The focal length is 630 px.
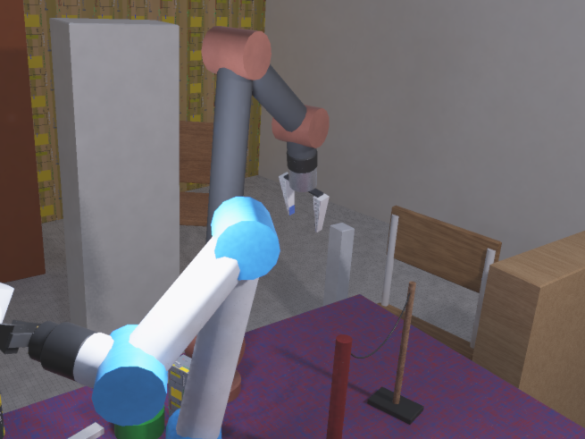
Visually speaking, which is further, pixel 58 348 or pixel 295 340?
pixel 295 340

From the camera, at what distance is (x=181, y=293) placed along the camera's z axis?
0.90 m

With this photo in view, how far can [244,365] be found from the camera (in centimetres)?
151.7

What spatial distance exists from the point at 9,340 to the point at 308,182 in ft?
2.55

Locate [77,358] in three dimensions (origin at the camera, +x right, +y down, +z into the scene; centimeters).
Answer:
(-29.6, 19.1, 87.9)

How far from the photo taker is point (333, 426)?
3.776 ft

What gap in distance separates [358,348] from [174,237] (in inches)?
45.11

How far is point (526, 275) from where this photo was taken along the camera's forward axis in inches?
64.28

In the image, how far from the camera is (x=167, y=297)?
90.7 cm

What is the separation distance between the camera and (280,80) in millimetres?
1270

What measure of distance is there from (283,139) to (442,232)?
900 mm

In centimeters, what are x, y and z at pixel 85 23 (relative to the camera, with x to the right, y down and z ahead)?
(-67.2, -63.5, 205.4)

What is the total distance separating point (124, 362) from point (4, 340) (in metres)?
0.18

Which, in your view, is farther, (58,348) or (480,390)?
(480,390)

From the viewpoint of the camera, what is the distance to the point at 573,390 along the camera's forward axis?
6.373 feet

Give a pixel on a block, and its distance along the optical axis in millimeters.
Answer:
(83, 437), 1238 millimeters

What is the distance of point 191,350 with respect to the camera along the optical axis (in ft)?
4.45

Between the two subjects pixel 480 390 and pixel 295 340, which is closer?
pixel 480 390
